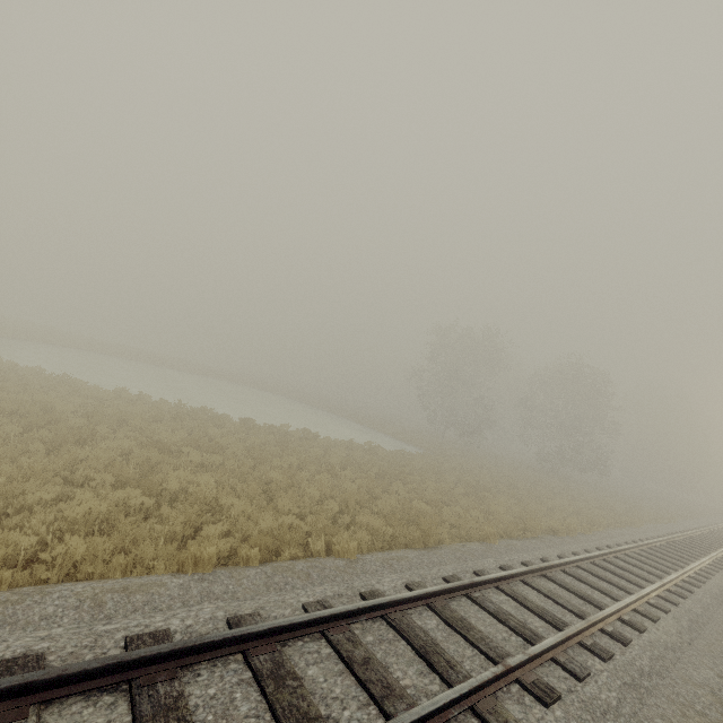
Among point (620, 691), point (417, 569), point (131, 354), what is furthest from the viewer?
point (131, 354)

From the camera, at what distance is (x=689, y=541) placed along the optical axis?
18.5 metres

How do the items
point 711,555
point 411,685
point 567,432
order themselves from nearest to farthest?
point 411,685 < point 711,555 < point 567,432

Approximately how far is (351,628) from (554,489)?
2511 cm

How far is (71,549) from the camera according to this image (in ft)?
17.2

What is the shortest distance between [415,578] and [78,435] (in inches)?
378

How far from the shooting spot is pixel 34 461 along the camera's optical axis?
8.16 m

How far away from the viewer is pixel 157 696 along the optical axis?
3234 mm

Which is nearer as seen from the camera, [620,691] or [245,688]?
[245,688]

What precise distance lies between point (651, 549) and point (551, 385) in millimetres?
25421

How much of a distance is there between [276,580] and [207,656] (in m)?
2.11

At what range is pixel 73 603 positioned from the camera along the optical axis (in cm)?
425

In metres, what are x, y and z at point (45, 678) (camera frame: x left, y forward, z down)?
(2.58, 2.95, 2.59)

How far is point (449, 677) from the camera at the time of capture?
4449 millimetres

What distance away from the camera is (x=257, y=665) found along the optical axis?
12.6 feet

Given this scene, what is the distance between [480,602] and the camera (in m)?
6.47

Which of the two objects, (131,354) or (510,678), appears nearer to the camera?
(510,678)

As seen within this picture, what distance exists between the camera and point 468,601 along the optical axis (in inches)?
256

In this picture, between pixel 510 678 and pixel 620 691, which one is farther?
pixel 620 691

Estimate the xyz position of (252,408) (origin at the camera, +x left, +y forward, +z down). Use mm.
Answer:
(9085, 30125, 3907)

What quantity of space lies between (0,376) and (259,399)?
76.3 feet
